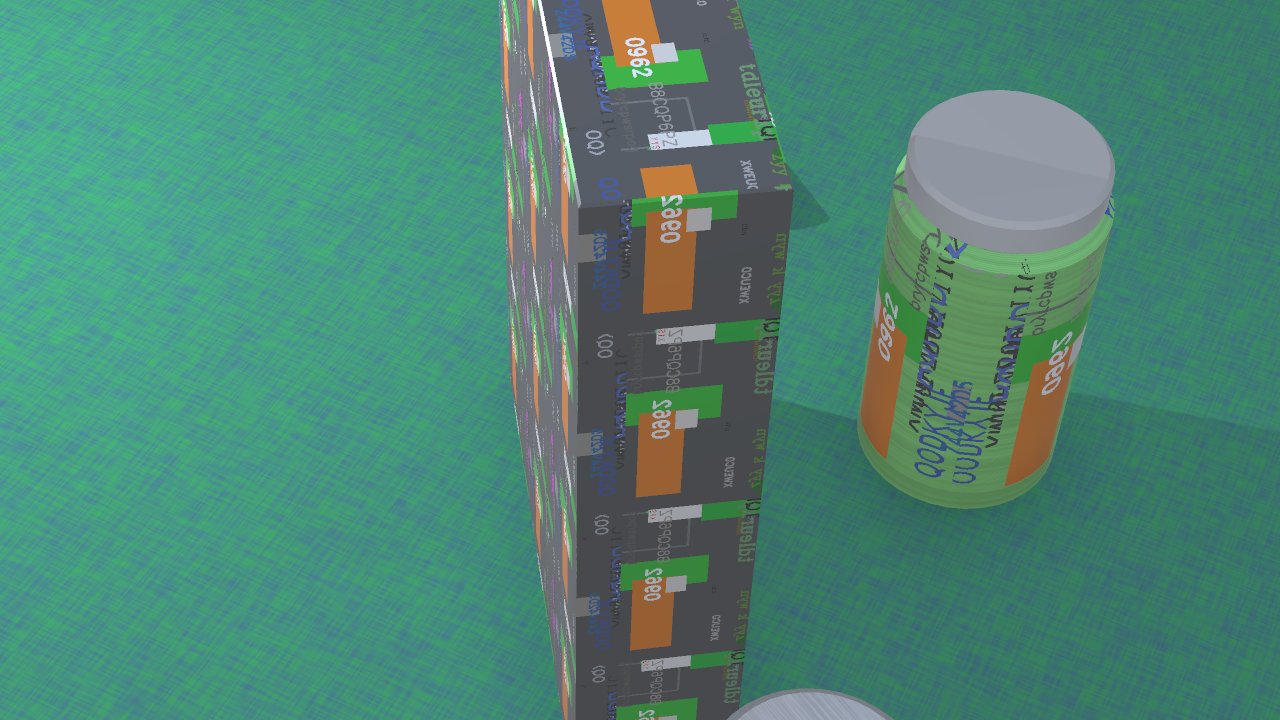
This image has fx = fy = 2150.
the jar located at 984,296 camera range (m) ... 0.739
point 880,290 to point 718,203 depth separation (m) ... 0.248
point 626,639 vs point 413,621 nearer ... point 626,639
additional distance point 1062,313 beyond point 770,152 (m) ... 0.205
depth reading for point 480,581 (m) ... 0.801
